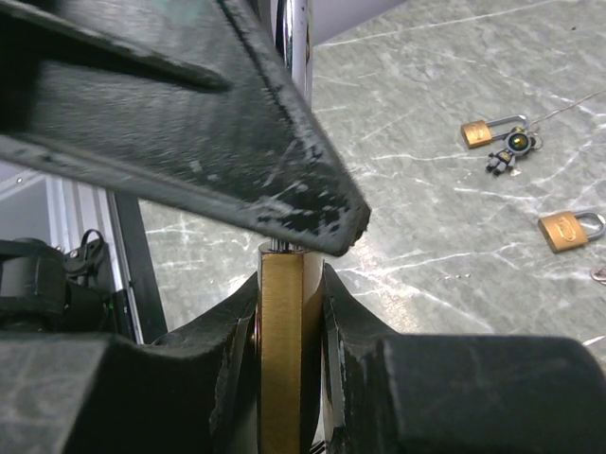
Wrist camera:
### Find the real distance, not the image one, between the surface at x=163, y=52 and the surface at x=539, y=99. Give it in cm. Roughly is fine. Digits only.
50

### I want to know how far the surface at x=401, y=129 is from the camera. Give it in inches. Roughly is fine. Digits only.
18

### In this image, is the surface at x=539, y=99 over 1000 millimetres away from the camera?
no

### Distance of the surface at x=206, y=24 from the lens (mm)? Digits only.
66

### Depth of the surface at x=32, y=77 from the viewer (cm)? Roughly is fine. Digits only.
7

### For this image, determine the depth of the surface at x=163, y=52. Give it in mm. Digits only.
65

